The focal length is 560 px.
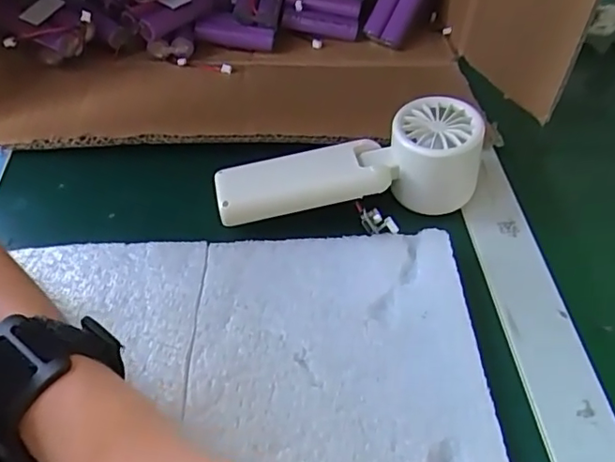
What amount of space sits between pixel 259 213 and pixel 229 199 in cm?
2.0

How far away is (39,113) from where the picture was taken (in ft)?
1.278

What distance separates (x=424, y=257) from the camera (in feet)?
1.039

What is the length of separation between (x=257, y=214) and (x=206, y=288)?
0.193 feet

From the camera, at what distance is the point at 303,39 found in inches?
19.03

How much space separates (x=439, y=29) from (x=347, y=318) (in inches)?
12.66

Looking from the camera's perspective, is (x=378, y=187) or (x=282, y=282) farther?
(x=378, y=187)

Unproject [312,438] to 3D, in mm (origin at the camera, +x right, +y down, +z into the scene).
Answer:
(2, 95, 258)

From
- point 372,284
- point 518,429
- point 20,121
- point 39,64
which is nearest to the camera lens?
point 518,429

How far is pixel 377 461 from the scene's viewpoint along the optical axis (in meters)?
0.249

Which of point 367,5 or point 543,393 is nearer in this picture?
point 543,393

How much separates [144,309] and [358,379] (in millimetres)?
116

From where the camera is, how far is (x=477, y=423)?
26.0 cm

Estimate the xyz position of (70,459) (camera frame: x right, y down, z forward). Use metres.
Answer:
(-0.077, 0.074, 0.184)

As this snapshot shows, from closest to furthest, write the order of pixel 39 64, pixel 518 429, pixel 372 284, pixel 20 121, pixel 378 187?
1. pixel 518 429
2. pixel 372 284
3. pixel 378 187
4. pixel 20 121
5. pixel 39 64

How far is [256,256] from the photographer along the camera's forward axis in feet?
1.056

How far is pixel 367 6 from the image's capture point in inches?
18.92

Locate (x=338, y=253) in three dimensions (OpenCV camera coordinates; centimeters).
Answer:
(1.8, 1.3, 32.5)

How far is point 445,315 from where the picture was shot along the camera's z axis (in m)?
0.292

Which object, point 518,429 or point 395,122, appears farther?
point 395,122

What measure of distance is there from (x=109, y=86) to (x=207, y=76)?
0.074m

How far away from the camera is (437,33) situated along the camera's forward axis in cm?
49.3

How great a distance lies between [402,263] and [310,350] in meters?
0.075
